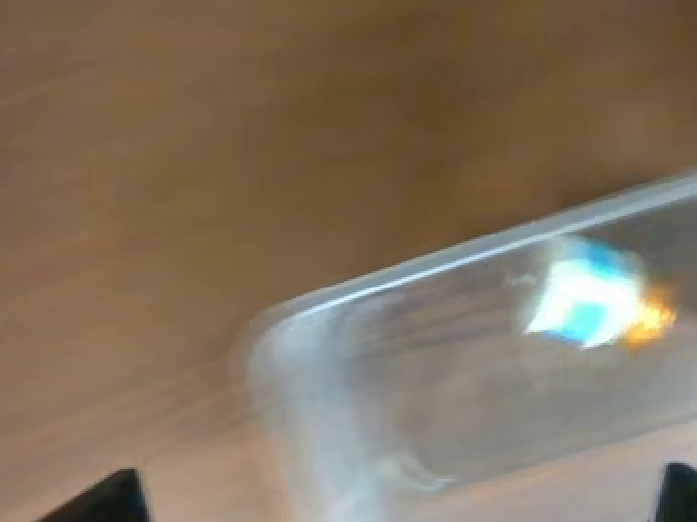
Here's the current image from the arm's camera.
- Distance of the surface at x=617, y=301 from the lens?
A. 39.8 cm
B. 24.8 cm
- B
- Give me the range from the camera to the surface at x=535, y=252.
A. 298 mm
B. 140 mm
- A
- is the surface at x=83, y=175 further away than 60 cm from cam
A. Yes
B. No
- B
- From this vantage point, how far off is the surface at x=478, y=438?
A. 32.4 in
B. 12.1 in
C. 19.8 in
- B
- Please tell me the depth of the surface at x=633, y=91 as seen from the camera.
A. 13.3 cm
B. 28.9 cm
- B
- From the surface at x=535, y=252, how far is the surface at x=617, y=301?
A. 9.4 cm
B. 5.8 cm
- B
